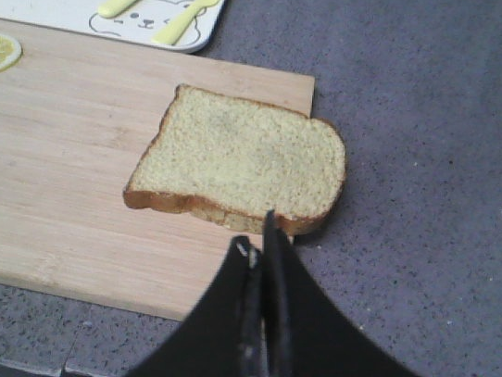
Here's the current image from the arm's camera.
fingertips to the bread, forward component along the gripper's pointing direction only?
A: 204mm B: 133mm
A

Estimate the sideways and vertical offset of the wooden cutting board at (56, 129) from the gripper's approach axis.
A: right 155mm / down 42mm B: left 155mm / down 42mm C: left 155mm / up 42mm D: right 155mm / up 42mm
B

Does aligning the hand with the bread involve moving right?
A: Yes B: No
B

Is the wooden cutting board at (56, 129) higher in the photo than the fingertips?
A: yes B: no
A

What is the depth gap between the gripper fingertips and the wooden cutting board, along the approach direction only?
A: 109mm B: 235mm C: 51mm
B

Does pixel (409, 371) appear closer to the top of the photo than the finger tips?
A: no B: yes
A

